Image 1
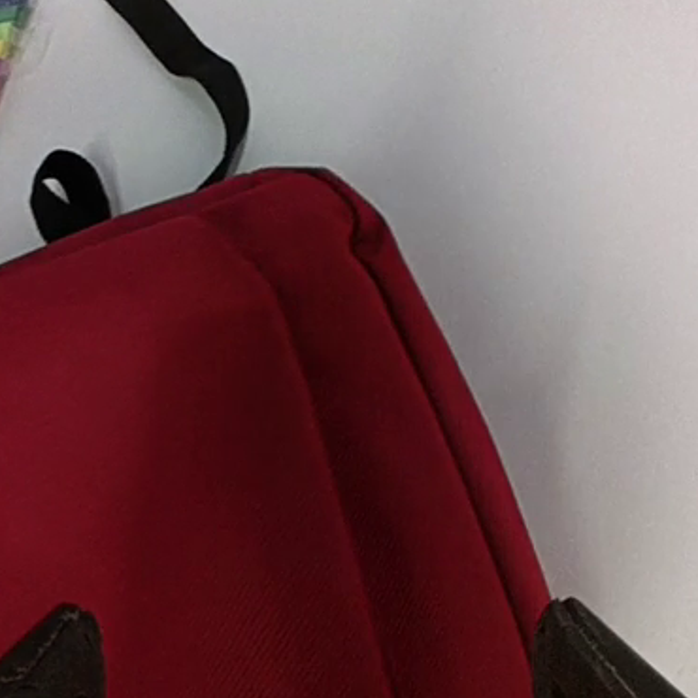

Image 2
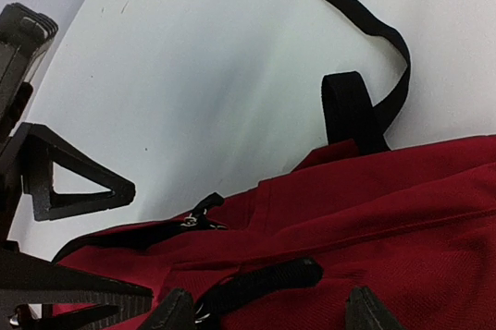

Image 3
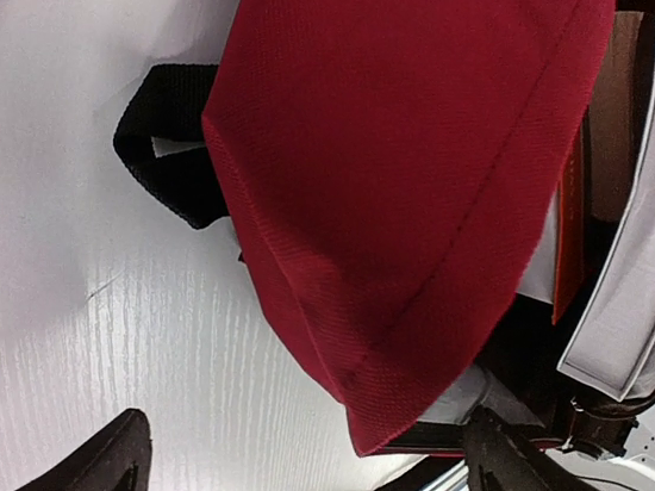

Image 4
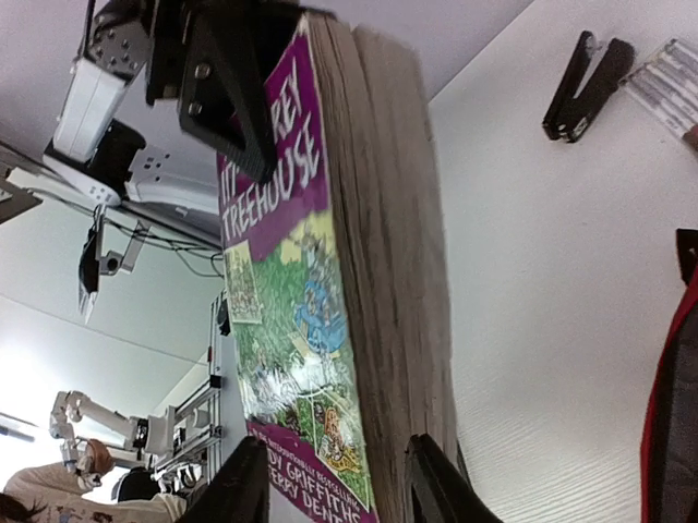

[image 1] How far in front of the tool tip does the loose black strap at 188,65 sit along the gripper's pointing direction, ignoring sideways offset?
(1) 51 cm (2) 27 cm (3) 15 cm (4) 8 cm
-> 2
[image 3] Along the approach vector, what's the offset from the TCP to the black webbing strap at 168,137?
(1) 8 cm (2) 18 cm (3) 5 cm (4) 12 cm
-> 3
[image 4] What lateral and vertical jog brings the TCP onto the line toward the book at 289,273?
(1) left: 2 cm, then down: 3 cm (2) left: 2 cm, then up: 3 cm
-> 2
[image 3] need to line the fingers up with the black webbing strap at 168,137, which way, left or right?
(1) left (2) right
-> 1
